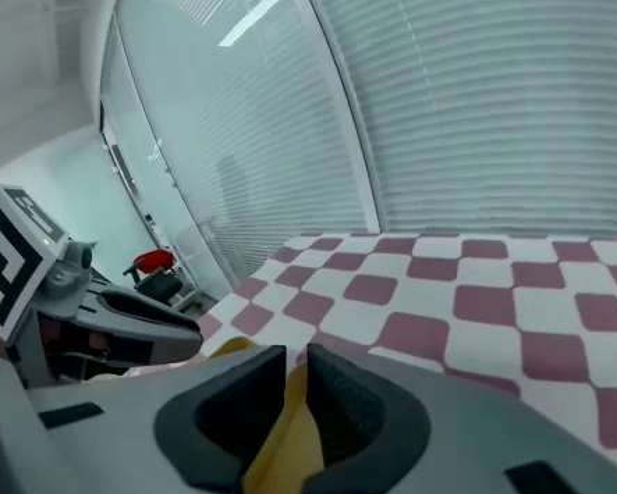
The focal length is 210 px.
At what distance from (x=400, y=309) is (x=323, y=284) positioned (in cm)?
15.4

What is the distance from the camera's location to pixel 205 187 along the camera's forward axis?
898 mm

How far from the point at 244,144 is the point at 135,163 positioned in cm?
132.0

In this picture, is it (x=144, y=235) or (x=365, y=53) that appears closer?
(x=365, y=53)

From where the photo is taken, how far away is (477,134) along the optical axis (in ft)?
0.976

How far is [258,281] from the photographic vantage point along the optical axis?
0.484 meters

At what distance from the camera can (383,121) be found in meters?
0.387

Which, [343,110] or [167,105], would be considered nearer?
[343,110]

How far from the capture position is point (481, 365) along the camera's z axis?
0.174 meters

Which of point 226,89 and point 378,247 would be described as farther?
point 226,89

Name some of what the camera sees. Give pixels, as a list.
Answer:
- yellow wall (277, 475)

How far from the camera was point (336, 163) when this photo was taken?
19.52 inches

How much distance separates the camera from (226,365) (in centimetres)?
7.6

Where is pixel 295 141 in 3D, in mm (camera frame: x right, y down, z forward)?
(-32, -282, 522)

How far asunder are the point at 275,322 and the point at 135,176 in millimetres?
1886

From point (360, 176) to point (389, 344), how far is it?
352 mm

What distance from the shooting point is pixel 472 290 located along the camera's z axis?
261mm

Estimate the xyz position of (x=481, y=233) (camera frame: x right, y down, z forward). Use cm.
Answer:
(35.4, -2.7, 36.4)
